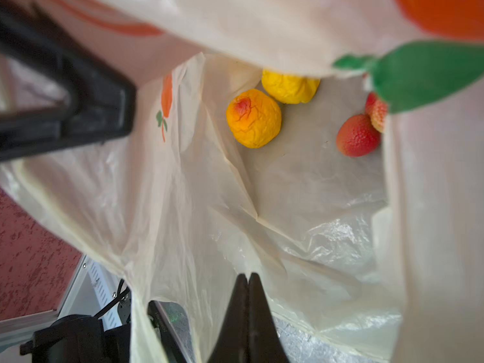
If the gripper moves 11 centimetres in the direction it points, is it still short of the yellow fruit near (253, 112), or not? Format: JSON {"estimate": true}
